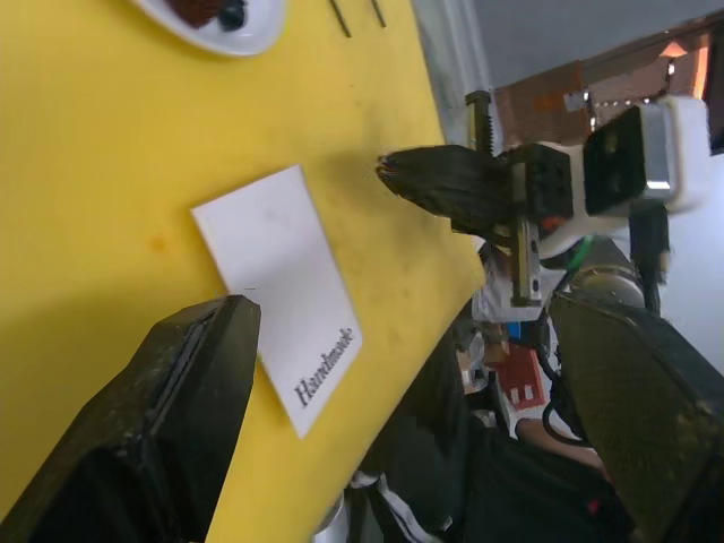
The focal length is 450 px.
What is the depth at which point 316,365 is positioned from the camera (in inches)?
6.56

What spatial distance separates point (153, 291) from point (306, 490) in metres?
0.090

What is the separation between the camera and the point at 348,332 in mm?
194

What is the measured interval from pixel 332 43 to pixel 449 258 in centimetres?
21.8

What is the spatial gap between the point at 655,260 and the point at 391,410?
142 millimetres

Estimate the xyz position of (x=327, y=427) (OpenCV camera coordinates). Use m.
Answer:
(-0.014, 0.060, 0.179)

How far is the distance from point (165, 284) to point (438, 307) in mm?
253

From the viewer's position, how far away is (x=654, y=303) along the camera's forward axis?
200 millimetres

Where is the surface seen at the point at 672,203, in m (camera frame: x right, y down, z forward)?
(0.126, -0.030, 0.181)

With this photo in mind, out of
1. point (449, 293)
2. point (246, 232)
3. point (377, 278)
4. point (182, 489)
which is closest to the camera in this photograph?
point (182, 489)

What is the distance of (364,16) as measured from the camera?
0.985 feet

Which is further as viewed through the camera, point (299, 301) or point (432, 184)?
point (432, 184)

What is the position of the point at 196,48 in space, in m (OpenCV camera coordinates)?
(-0.055, -0.074, 0.145)

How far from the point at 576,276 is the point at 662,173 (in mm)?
150

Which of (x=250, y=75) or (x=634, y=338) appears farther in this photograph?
(x=250, y=75)

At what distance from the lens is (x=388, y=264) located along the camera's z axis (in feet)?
0.867

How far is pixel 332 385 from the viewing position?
0.175 metres

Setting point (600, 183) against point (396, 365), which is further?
point (396, 365)

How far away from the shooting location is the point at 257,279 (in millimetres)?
144

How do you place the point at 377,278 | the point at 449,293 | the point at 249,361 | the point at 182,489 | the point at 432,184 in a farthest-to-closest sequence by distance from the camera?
the point at 449,293 → the point at 377,278 → the point at 432,184 → the point at 249,361 → the point at 182,489

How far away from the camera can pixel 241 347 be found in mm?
88

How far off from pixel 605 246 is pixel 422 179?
6.77 inches

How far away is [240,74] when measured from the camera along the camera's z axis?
16.6 cm
